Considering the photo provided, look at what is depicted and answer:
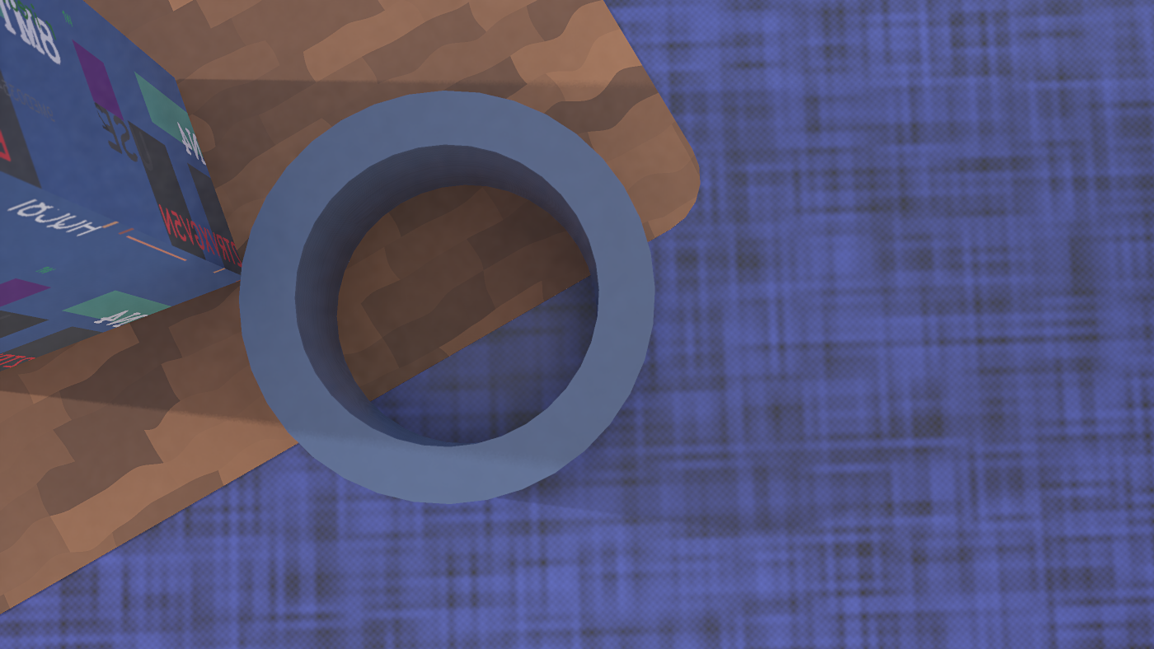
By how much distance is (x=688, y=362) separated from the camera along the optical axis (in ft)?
1.07

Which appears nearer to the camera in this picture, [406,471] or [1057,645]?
[406,471]

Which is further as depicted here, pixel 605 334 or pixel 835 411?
pixel 835 411

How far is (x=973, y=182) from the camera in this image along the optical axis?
1.085 ft

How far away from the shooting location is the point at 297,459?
325mm

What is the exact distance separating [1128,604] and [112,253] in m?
0.29

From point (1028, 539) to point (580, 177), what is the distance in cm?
16.7

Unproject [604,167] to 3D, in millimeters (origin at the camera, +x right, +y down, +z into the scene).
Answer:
(7, -40, 282)

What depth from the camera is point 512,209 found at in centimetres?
33.0

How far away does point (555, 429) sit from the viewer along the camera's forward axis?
0.28 m

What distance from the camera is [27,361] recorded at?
327 millimetres

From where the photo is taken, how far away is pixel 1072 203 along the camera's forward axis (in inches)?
12.99

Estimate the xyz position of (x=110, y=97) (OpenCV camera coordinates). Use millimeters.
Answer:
(-110, -54, 265)

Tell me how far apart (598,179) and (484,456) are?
0.246 feet

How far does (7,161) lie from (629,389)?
14.6 centimetres

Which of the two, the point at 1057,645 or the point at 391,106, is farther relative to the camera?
the point at 1057,645

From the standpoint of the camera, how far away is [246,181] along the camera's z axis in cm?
33.1

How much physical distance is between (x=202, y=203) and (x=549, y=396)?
4.38 inches

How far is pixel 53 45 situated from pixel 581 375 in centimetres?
13.9

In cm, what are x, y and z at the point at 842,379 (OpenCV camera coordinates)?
(7.7, 1.6, 32.6)

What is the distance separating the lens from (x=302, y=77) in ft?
1.10
